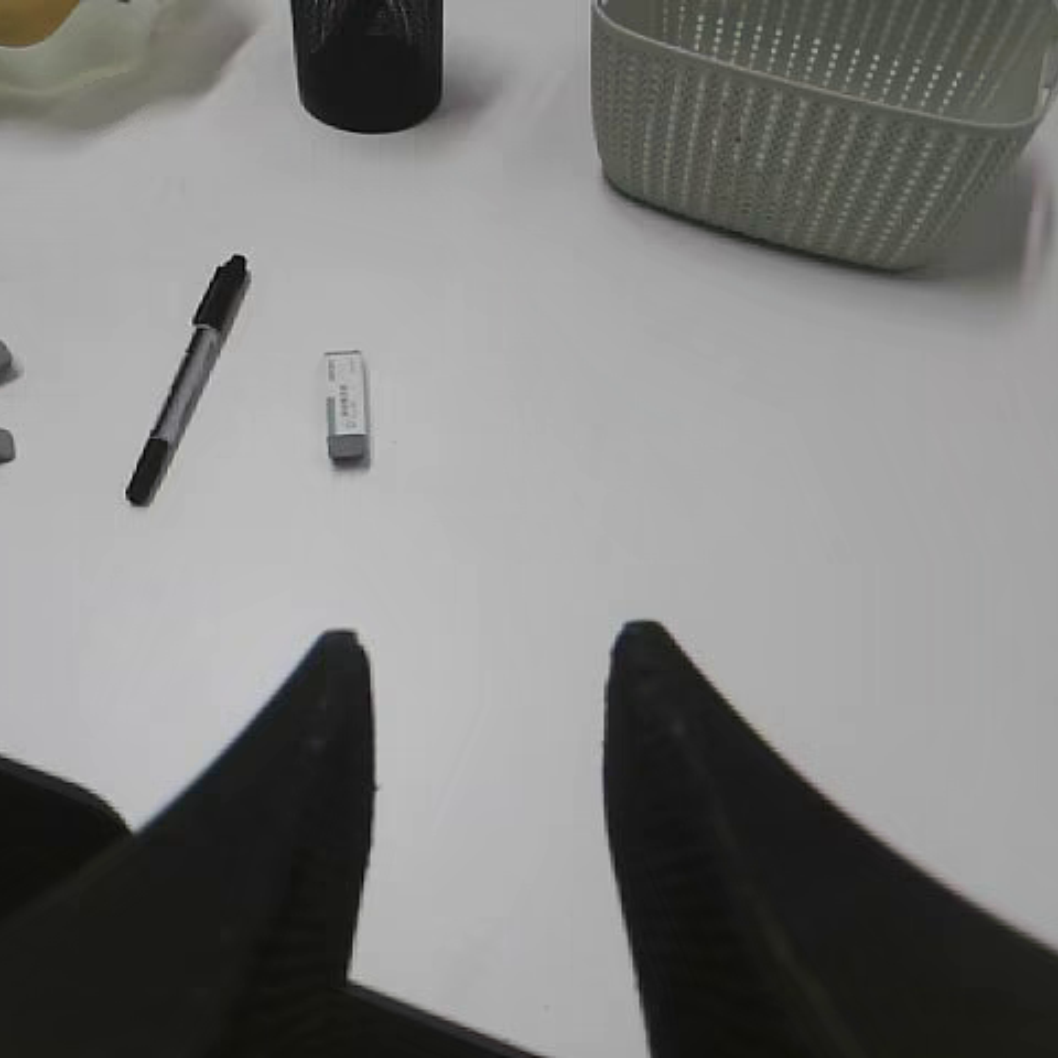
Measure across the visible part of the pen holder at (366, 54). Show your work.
True size ≈ 7.3 cm
Opposite edges: (296, 67), (441, 67)
Size in the image = 441 − 296 = 145 px
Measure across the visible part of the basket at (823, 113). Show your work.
True size ≈ 18.6 cm
Opposite edges: (596, 135), (1032, 135)
Size in the image = 1032 − 596 = 436 px
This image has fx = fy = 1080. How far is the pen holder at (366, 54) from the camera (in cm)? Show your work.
Distance from the camera = focal length × true size / size in the image = 1080 × 7.3 / 145 = 54.4 cm
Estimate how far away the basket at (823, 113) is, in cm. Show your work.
Distance from the camera = focal length × true size / size in the image = 1080 × 18.6 / 436 = 46.1 cm
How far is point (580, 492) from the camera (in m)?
0.413
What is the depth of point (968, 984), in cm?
6.0
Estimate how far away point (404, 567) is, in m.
0.388
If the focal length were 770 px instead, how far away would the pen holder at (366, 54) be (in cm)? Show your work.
Distance from the camera = focal length × true size / size in the image = 770 × 7.3 / 145 = 38.8 cm
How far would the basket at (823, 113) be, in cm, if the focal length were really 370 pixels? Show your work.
Distance from the camera = focal length × true size / size in the image = 370 × 18.6 / 436 = 15.8 cm
